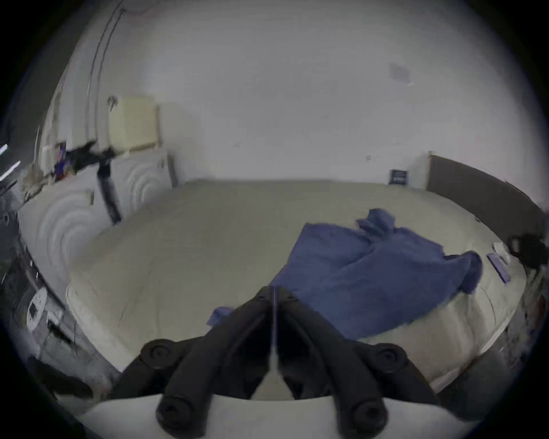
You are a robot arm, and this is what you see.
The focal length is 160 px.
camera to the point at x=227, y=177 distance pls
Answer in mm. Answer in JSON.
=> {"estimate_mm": 1230}
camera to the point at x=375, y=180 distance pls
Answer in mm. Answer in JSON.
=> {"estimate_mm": 1080}
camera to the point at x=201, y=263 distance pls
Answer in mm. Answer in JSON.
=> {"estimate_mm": 360}
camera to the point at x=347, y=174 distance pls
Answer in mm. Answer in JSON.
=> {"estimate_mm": 1098}
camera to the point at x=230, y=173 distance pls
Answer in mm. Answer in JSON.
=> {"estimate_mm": 1211}
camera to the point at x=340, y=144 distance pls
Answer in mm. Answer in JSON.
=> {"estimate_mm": 1007}
